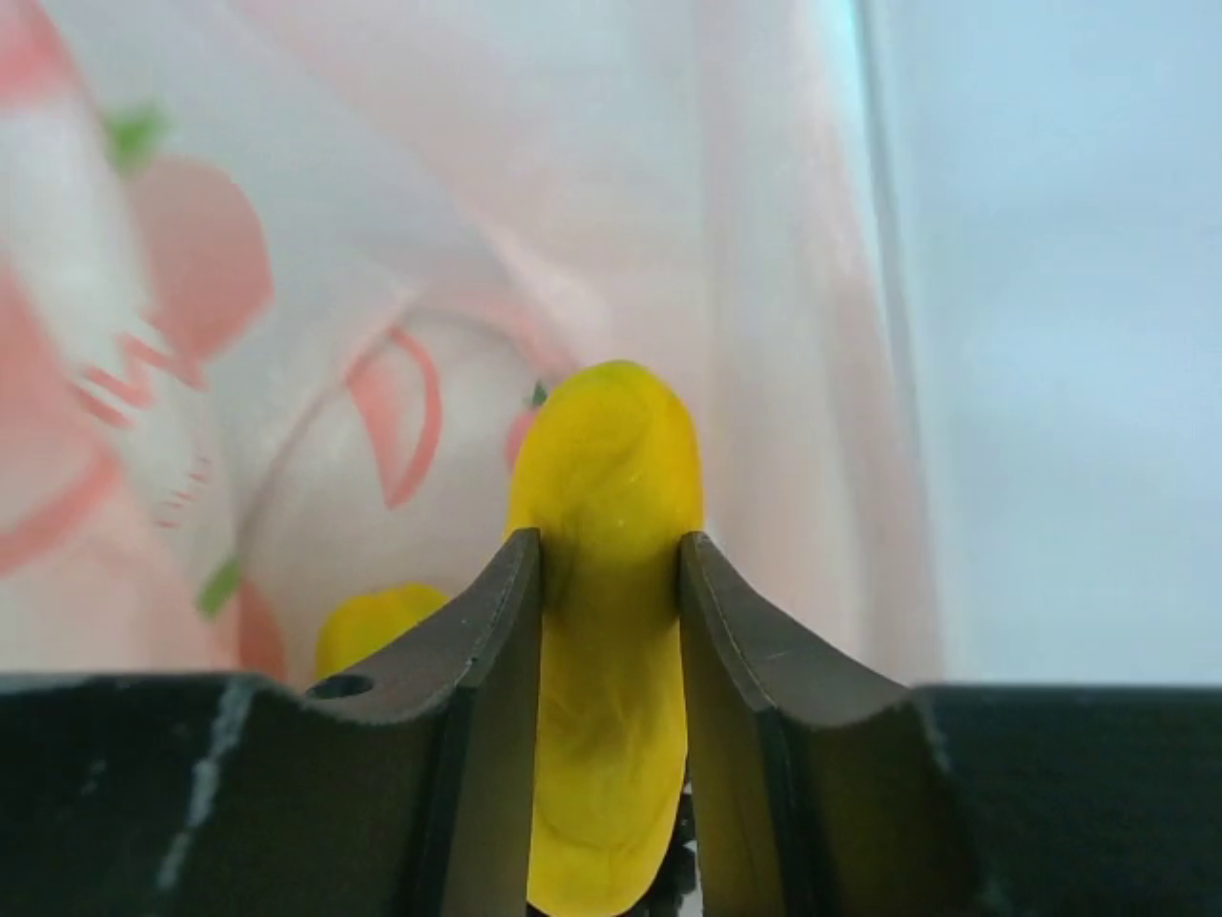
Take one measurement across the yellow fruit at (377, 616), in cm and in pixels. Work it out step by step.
Actual size ≈ 4.4 cm
Edges: (315, 654), (426, 587)
Size in pixels = √((426 − 315)² + (654 − 587)²) = 130 px
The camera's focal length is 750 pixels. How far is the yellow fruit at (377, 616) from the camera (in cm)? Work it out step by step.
Depth = focal length × actual size / size in pixels = 750 × 4.4 / 130 = 25.4 cm
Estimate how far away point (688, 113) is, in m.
0.38
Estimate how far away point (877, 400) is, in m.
0.43
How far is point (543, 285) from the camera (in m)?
0.33
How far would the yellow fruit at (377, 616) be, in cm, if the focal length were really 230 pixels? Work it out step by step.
Depth = focal length × actual size / size in pixels = 230 × 4.4 / 130 = 7.8 cm
